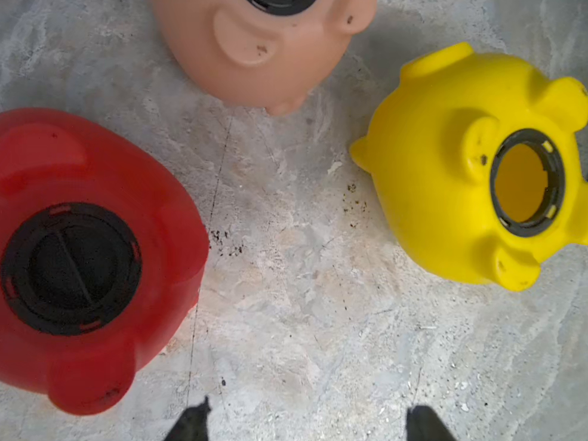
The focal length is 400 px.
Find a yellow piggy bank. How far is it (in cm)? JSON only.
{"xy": [479, 168], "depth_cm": 17.0}
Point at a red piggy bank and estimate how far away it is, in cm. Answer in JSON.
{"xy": [38, 255], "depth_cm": 14.1}
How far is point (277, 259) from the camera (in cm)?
25.0
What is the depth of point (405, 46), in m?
0.28
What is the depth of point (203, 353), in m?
0.24
